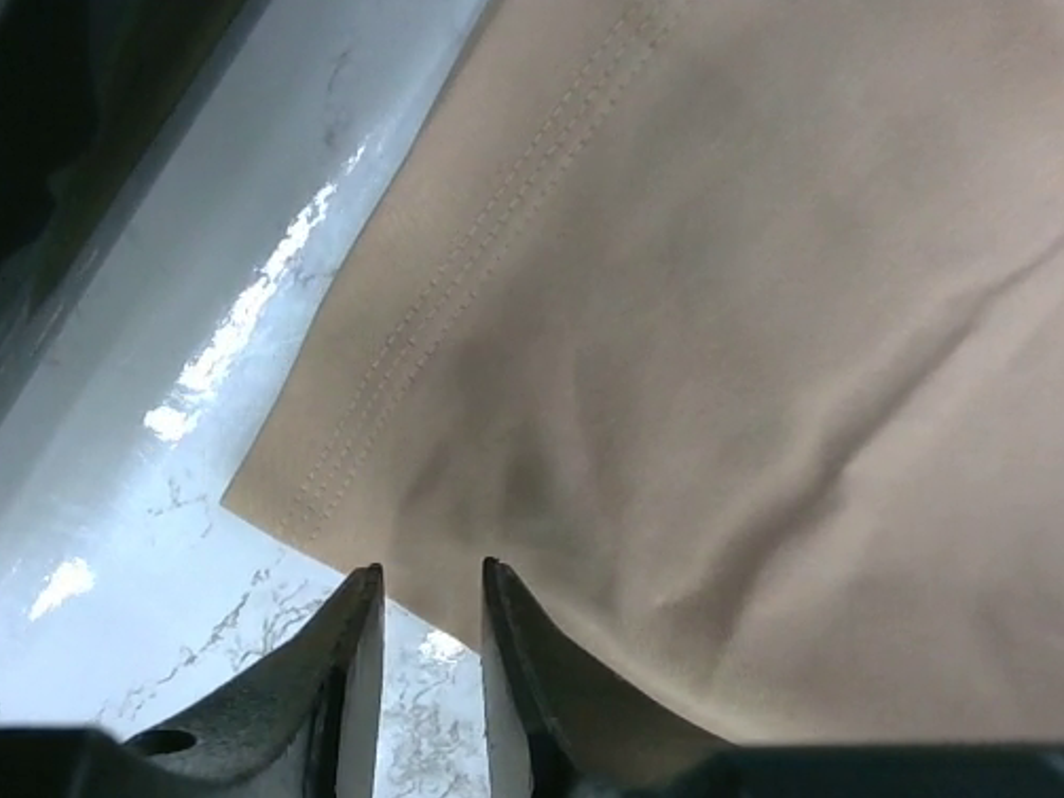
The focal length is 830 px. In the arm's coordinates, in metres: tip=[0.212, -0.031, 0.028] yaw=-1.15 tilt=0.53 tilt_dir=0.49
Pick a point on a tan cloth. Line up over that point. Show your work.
Tan cloth: at (709, 327)
Going straight down, the gripper lands at: (433, 535)
Error right in the picture: about 0.051 m
Error up in the picture: about 0.043 m
Picture right, in the arm's axes = (cos(yaw), sin(yaw)) = (cos(-1.15), sin(-1.15)) = (0.408, -0.913)
Picture up, in the arm's axes = (-sin(yaw), cos(yaw)) = (0.913, 0.408)
Move = error right * picture right + error up * picture up = 0.051 * (0.408, -0.913) + 0.043 * (0.913, 0.408) = (0.060, -0.029) m
Goal = tip + move = (0.212, -0.031) + (0.060, -0.029) = (0.272, -0.060) m
Length of the move = sqrt(0.060^2 + (-0.029)^2) = 0.067 m
Lined up already (within 0.02 m)? 0.067 >= 0.02, so no
